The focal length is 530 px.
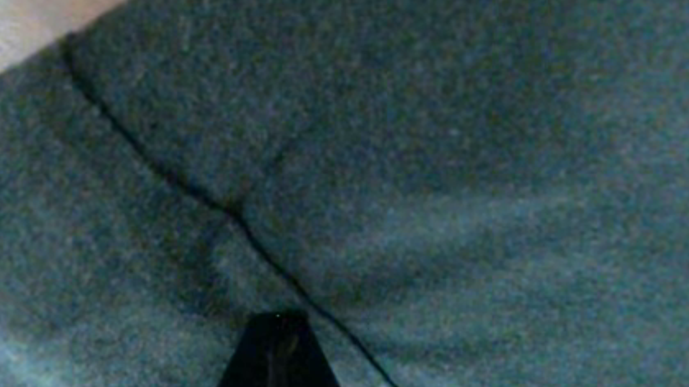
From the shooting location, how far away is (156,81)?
0.287 feet

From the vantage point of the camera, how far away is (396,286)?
0.333ft

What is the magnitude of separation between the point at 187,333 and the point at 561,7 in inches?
3.45

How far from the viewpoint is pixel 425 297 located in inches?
4.04

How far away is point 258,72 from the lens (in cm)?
8.8

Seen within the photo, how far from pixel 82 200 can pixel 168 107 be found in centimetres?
2.4

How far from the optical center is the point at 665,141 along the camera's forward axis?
0.095 m

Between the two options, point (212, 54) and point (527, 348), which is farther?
point (527, 348)

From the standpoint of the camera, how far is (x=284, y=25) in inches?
3.35

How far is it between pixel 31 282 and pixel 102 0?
5.6 centimetres

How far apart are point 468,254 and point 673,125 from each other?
4.0 centimetres

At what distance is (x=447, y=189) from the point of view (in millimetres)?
95

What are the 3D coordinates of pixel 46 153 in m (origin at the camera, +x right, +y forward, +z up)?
(-0.054, 0.091, 0.007)

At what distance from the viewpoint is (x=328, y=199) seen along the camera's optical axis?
0.095 m

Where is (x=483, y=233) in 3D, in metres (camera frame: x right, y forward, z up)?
(0.024, 0.098, -0.007)

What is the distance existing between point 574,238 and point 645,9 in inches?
1.57

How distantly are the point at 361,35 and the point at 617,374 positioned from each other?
82mm

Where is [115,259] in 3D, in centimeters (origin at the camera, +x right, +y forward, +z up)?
(-4.3, 9.8, -1.3)

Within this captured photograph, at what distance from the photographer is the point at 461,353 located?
0.108m

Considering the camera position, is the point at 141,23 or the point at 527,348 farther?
the point at 527,348
